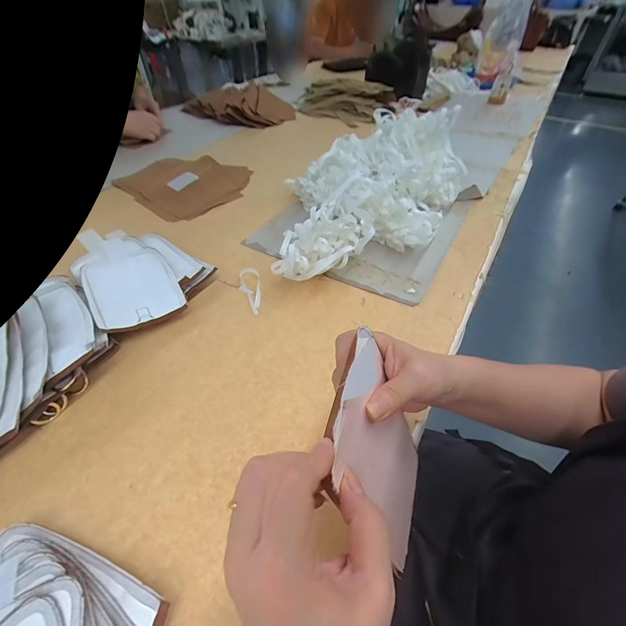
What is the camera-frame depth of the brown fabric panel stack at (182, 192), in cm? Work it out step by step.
Edges: (112, 184), (251, 172)
Physical span across the line of sight ≈ 35.3 cm
Span in pixels = √((251 − 112)² + (184 − 172)²) = 140 px
Focal length ≈ 310 px
Depth = focal length × physical span / span in pixels = 310 × 35.3 / 140 = 78.2 cm
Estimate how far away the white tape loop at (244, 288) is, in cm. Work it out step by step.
Edges: (253, 268), (253, 314)
Physical span across the line of sight ≈ 7.7 cm
Span in pixels = 314 − 268 = 46 px
Depth = focal length × physical span / span in pixels = 310 × 7.7 / 46 = 51.9 cm
